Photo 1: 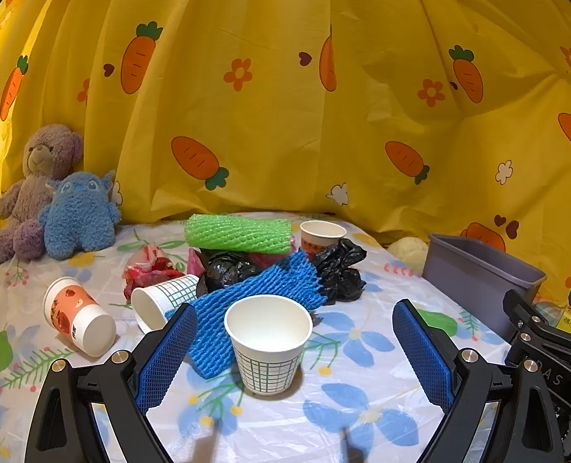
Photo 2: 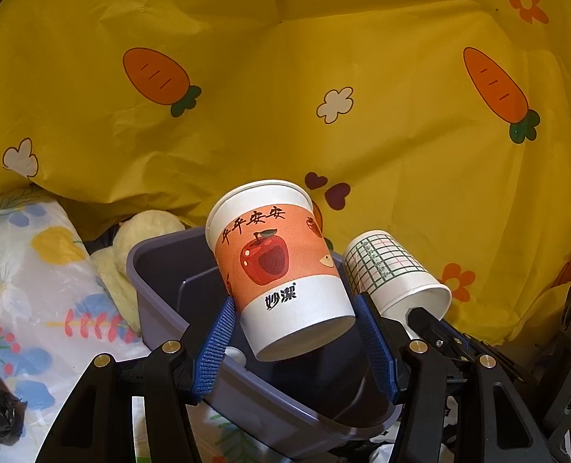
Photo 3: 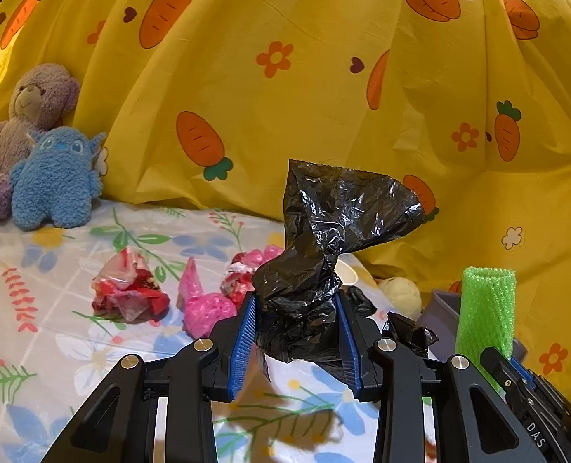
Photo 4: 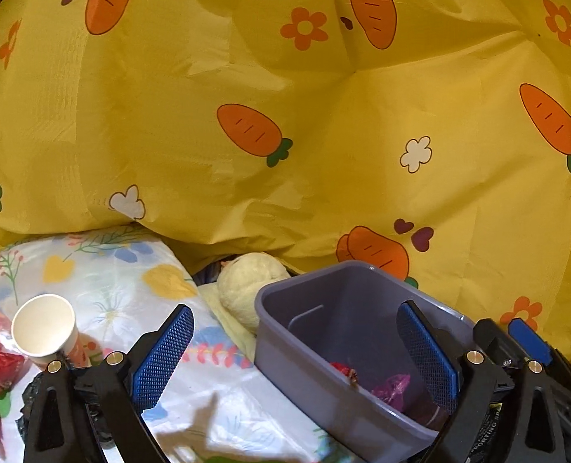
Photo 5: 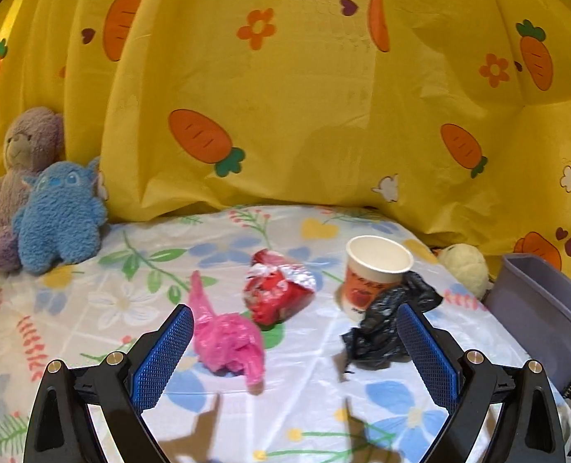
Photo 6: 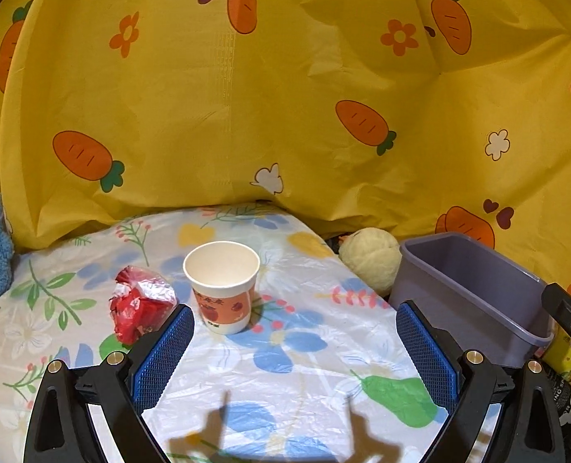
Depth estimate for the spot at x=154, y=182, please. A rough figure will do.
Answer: The camera sees the spot at x=154, y=182 at a depth of 39 cm.
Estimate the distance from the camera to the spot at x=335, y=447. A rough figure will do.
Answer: Along the camera's viewing axis, the spot at x=335, y=447 is 14 cm out.
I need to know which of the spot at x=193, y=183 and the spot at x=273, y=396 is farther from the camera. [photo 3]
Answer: Out of the spot at x=193, y=183 and the spot at x=273, y=396, the one further from the camera is the spot at x=193, y=183.
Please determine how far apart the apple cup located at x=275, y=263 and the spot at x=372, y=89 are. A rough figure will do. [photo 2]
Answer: The Euclidean distance from the apple cup located at x=275, y=263 to the spot at x=372, y=89 measures 34 cm.
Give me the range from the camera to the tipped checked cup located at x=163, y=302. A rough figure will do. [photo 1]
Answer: The depth of the tipped checked cup located at x=163, y=302 is 22 cm.
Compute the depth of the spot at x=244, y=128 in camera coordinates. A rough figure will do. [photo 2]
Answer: The distance from the camera to the spot at x=244, y=128 is 44 cm.
